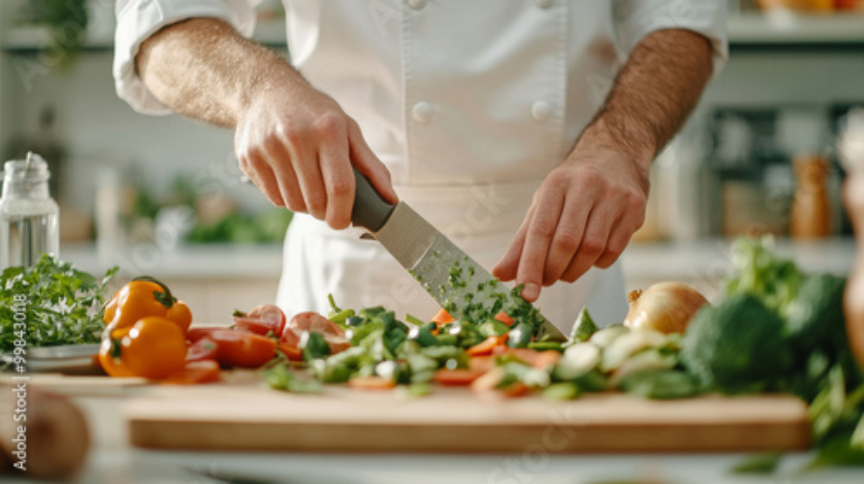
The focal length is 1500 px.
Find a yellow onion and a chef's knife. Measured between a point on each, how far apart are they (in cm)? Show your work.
Yellow onion: pixel (664, 306), depth: about 126.1 cm
Chef's knife: pixel (441, 261), depth: about 134.5 cm
Difference in the image plane: about 19.0 cm
Depth difference = 134.5 - 126.1 = 8.4 cm
Total distance = sqrt(difference in the image plane^2 + depth difference^2) = sqrt(19.0^2 + 8.4^2) = 20.8 cm
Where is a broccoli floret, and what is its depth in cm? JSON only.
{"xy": [736, 346], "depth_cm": 106.1}
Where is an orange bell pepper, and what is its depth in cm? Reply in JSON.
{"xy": [144, 306], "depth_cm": 131.0}
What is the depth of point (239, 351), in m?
1.260
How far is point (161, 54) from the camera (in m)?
1.538
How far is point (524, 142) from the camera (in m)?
1.628
